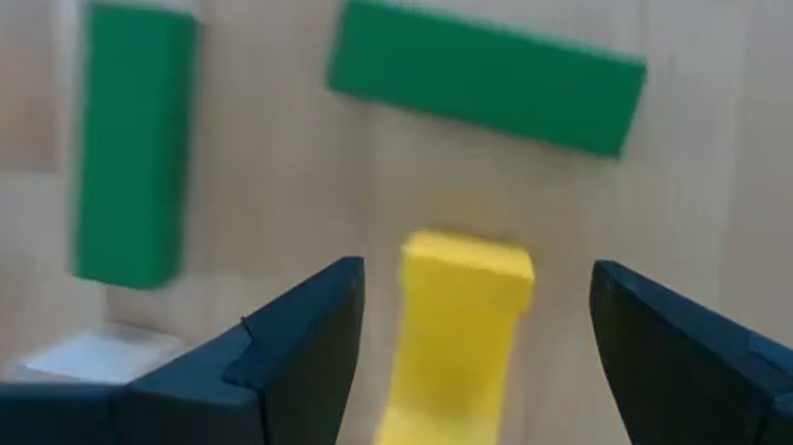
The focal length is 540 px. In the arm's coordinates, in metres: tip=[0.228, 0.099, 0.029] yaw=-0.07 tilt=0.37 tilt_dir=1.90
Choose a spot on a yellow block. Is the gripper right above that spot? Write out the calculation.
Yellow block: at (459, 326)
Going straight down, the gripper lands at: (485, 266)
Error right in the image ≈ -0.006 m
Error up in the image ≈ -0.014 m
Image right, in the arm's axes = (cos(yaw), sin(yaw)) = (cos(-0.07), sin(-0.07)) = (0.998, -0.070)
Image up, in the arm's axes = (-sin(yaw), cos(yaw)) = (0.070, 0.998)
Move = error right × image right + error up × image up = -0.006 × (0.998, -0.070) + (-0.014) × (0.070, 0.998) = (-0.007, -0.014) m
Goal = tip + move = (0.228, 0.099) + (-0.007, -0.014) = (0.221, 0.085) m
Distance to move = √((-0.007)² + (-0.014)²) = 0.016 m
Lined up (within 0.02 m)? 0.016 < 0.02, so yes
